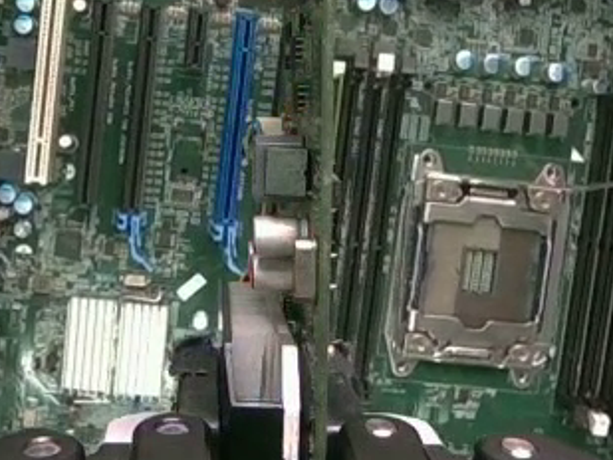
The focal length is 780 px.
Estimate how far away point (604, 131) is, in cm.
34.5
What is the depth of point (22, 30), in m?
0.331
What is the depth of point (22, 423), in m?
0.346
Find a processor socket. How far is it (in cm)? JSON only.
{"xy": [479, 260], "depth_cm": 34.7}
